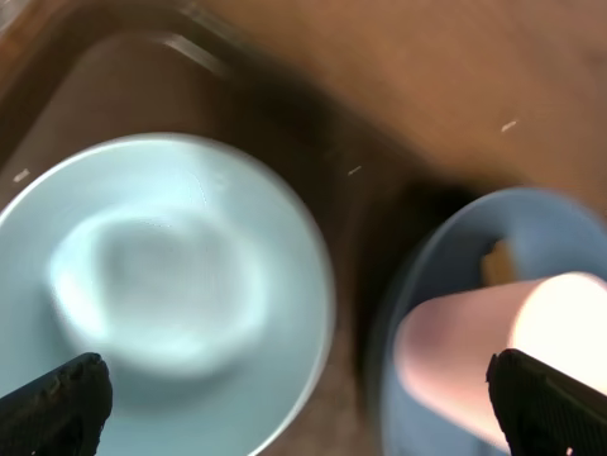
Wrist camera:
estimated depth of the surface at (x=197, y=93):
8.0 in
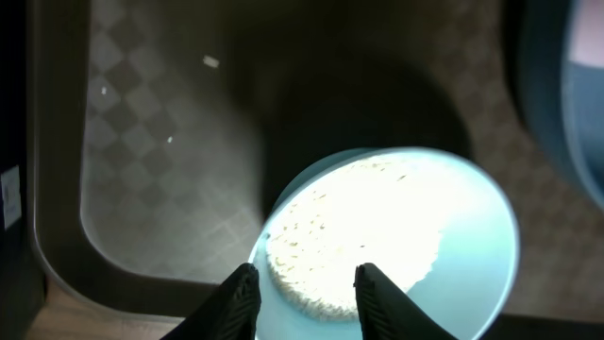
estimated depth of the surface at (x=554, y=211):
7.5 in
